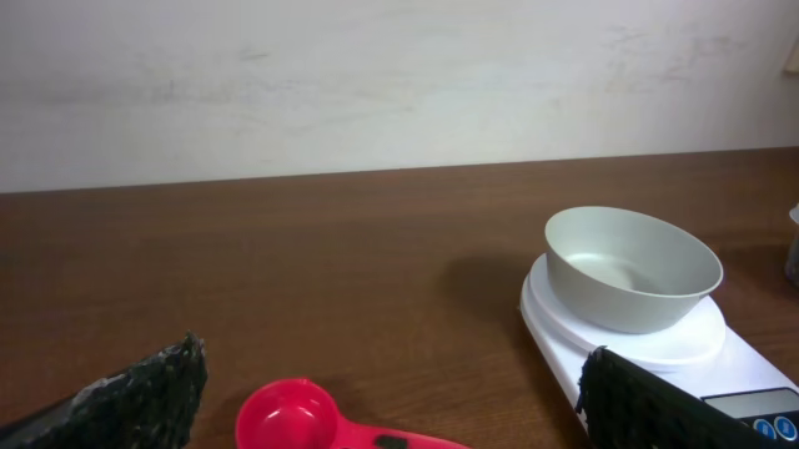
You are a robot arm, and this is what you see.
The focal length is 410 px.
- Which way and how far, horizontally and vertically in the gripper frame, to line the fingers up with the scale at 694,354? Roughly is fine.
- right by 0.20 m / down by 0.13 m
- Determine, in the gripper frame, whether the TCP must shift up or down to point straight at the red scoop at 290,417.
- down
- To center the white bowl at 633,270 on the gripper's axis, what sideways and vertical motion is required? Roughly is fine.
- right by 0.20 m / down by 0.11 m
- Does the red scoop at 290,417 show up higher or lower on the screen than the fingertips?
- lower
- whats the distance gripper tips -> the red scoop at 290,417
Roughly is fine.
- about 0.19 m
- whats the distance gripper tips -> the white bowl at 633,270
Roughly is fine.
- about 0.32 m
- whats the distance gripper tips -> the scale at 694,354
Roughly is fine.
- about 0.28 m
